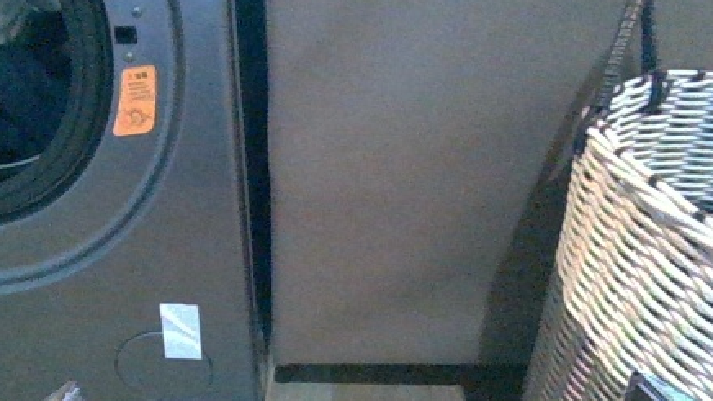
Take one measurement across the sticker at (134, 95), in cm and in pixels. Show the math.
Physical size ≈ 6.0 cm
Opposite edges: (134, 67), (134, 135)
Size in pixels = 135 − 67 = 68 px
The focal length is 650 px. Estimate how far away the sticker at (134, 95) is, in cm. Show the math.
Depth = focal length × physical size / size in pixels = 650 × 6.0 / 68 = 57.4 cm
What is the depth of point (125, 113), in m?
0.584
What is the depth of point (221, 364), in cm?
73.5
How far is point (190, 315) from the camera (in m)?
0.696
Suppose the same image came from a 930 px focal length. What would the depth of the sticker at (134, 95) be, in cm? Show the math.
Depth = focal length × physical size / size in pixels = 930 × 6.0 / 68 = 82.1 cm
